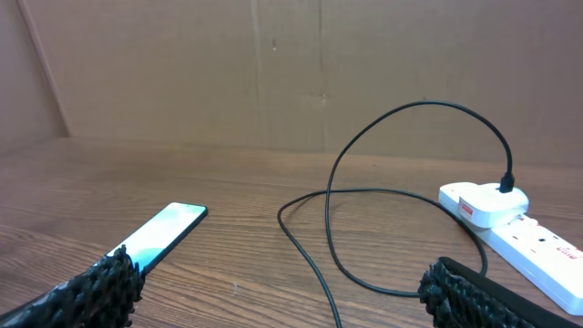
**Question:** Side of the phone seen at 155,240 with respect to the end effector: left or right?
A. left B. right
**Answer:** A

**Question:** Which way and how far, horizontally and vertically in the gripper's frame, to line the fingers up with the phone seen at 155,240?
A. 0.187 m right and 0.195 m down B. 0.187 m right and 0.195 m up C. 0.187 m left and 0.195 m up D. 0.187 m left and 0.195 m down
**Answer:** D

